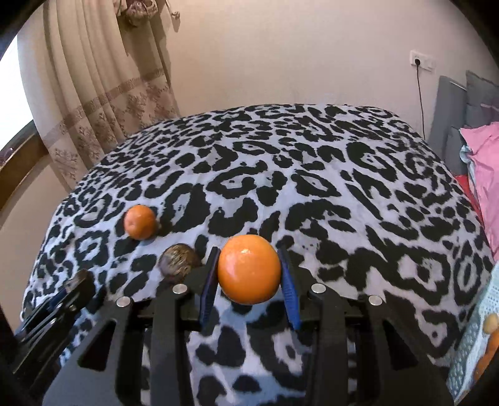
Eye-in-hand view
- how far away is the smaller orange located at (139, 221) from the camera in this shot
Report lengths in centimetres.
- 19 cm
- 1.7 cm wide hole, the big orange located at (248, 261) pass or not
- no
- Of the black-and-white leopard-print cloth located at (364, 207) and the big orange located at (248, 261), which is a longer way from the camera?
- the black-and-white leopard-print cloth
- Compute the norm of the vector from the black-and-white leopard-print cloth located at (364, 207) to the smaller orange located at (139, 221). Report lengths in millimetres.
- 243 mm
